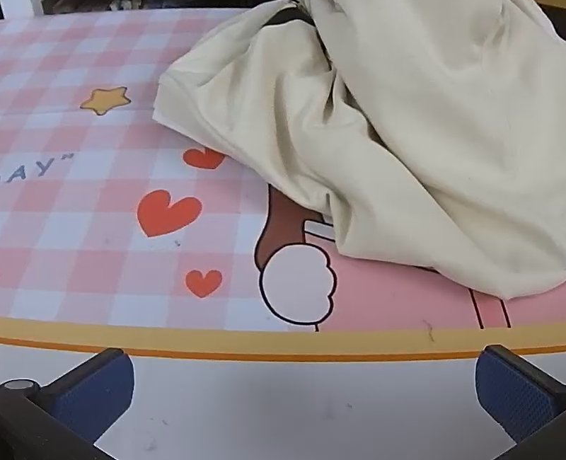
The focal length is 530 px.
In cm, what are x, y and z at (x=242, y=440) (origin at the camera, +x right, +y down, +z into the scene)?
(-1.6, 7.8, 18.6)

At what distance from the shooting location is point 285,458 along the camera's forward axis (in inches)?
7.14

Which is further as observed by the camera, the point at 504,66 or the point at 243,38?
the point at 243,38

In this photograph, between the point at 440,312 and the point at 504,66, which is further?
the point at 504,66

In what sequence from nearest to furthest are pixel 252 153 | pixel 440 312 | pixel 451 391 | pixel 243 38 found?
pixel 451 391, pixel 440 312, pixel 252 153, pixel 243 38

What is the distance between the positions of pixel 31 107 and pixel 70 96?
0.099ft

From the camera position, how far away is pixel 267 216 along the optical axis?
0.266 m

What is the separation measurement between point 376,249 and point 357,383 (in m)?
0.062

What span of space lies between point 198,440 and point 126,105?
23.2 cm

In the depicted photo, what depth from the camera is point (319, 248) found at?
251 mm

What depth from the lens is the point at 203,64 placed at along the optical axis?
0.308m

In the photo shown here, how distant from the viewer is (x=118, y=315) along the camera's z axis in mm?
224

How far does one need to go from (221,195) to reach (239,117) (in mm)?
43

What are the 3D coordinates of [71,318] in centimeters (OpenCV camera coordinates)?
(-9.5, 4.0, 22.2)

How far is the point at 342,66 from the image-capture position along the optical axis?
10.33 inches

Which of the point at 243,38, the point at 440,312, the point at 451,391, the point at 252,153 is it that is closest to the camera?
the point at 451,391

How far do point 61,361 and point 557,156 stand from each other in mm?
269

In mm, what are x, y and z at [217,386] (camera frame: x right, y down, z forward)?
(-26, 62, 202)

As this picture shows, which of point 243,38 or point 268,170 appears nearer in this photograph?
point 268,170

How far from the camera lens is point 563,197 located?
0.848 feet

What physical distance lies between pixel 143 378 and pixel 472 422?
0.433 feet

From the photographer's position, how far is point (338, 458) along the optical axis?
18.1 cm

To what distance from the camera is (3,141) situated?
1.036 ft
